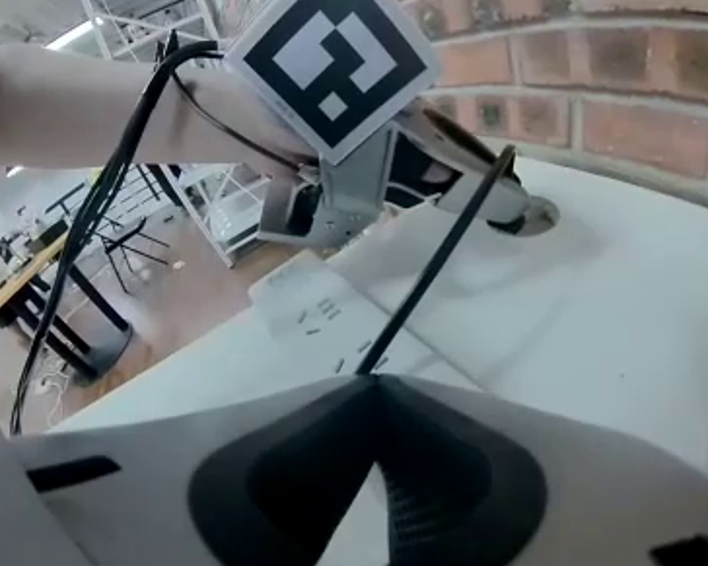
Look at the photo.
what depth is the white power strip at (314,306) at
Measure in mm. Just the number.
169

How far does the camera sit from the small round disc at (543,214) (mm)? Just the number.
193

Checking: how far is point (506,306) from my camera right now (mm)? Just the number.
156

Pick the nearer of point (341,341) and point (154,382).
point (341,341)

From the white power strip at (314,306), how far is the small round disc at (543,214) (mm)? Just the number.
180

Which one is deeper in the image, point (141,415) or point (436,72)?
point (141,415)

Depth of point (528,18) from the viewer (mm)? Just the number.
157

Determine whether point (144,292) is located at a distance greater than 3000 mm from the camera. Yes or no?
no

